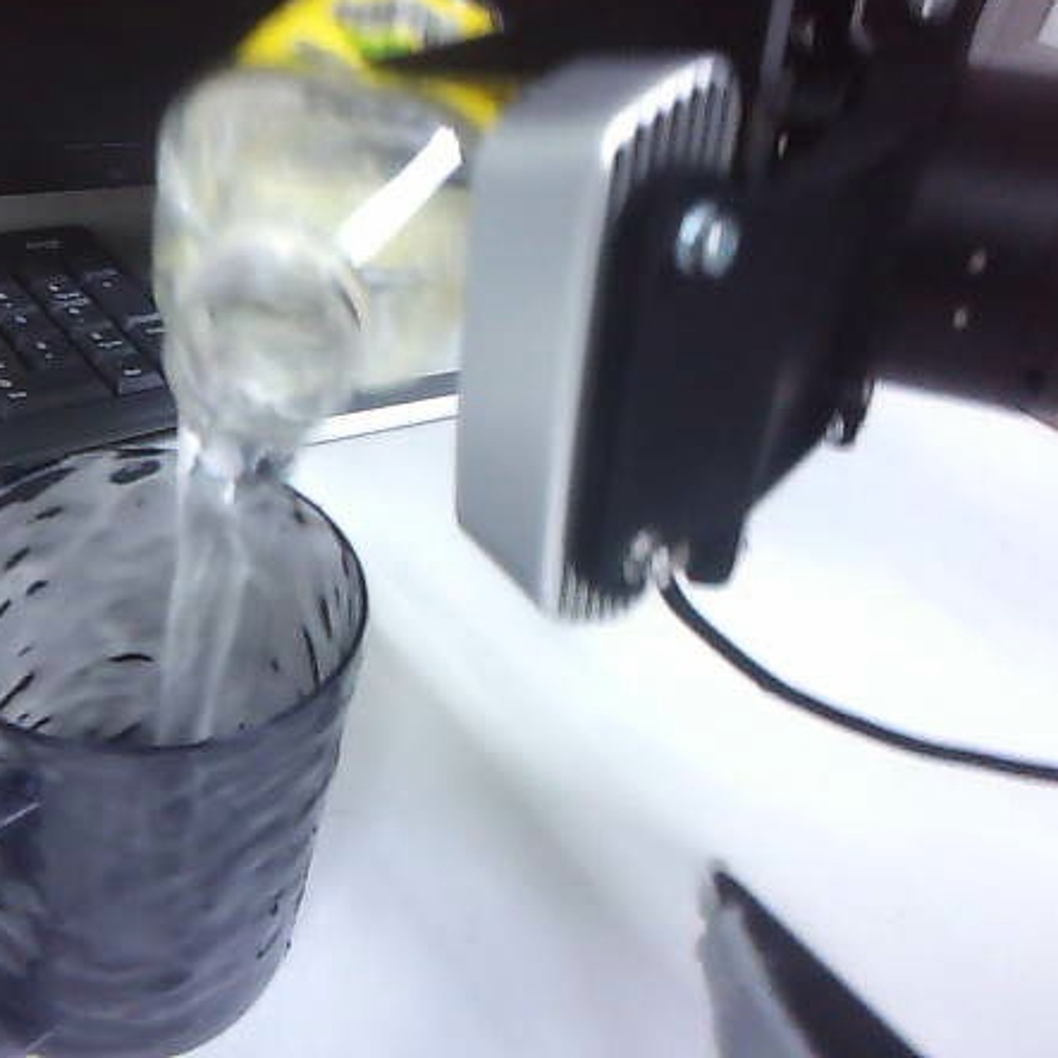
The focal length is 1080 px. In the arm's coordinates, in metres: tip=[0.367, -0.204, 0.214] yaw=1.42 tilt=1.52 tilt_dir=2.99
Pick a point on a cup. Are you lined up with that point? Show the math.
Cup: pixel (127, 877)
Going straight down, the gripper lands: below the picture
Error right in the picture ≈ -0.025 m
Error up in the picture ≈ 0.055 m
Picture right, in the arm's axes = (cos(yaw), sin(yaw)) = (cos(1.42), sin(1.42)) = (0.150, 0.989)
Picture up, in the arm's axes = (-sin(yaw), cos(yaw)) = (-0.989, 0.150)
Move = error right × picture right + error up × picture up = -0.025 × (0.150, 0.989) + 0.055 × (-0.989, 0.150) = (-0.058, -0.016) m
Target = tip + move = (0.367, -0.204) + (-0.058, -0.016) = (0.309, -0.220) m
Length of the move = √((-0.058)² + (-0.016)²) = 0.060 m
Lined up (within 0.02 m)? 0.060 ≥ 0.02, so no
